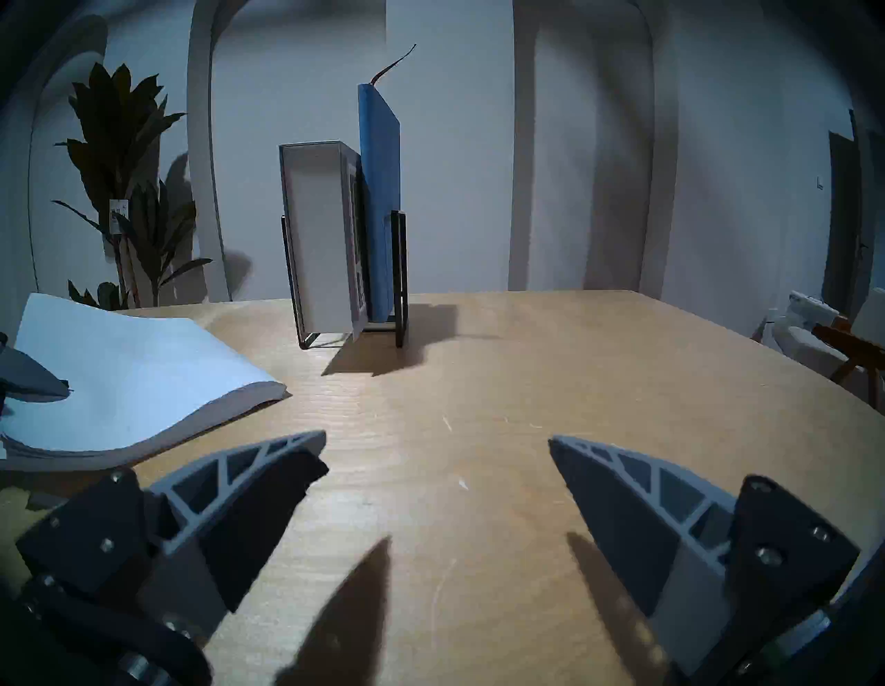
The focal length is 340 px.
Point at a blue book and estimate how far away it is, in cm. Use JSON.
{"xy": [379, 127], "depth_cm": 27.7}
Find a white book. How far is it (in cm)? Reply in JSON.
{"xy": [152, 382], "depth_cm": 23.8}
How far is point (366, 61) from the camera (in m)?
1.26
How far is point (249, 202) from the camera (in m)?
1.41
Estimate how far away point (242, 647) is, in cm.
9.5
